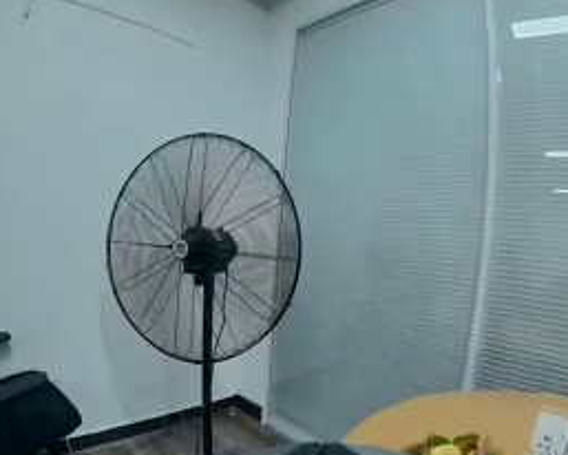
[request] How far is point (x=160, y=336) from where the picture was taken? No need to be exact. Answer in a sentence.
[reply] Looking through the camera, point (x=160, y=336) is about 108 cm away.
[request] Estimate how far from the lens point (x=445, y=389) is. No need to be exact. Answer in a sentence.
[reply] The distance from the camera to point (x=445, y=389) comes out to 106 cm.
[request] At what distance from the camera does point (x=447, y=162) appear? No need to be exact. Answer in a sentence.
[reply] The depth at point (x=447, y=162) is 116 cm.
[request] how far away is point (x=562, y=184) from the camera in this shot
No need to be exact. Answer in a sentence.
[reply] As far as I can tell, point (x=562, y=184) is 87 cm from the camera.
